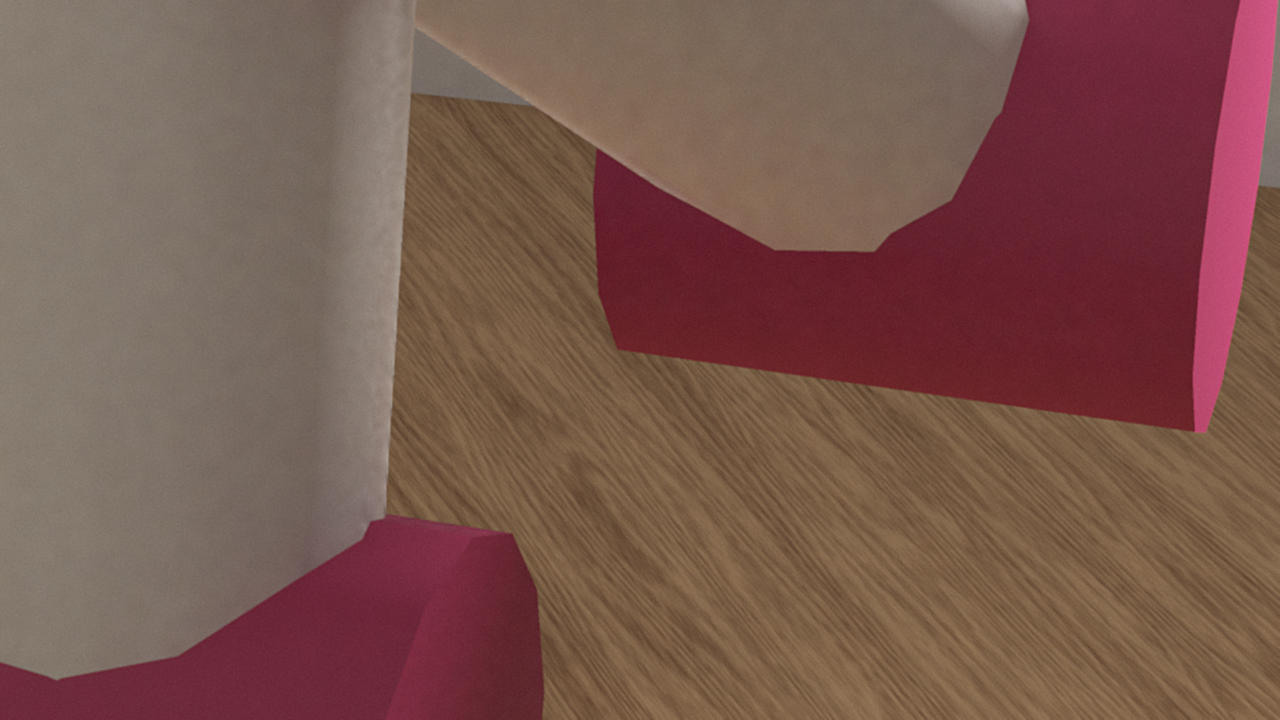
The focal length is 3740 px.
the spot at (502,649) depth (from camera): 58.3 centimeters
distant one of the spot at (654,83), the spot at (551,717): The spot at (551,717)
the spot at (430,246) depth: 282.4 centimeters
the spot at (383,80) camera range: 53.7 centimeters
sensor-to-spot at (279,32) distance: 51.9 centimeters
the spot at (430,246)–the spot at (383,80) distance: 229.0 centimeters
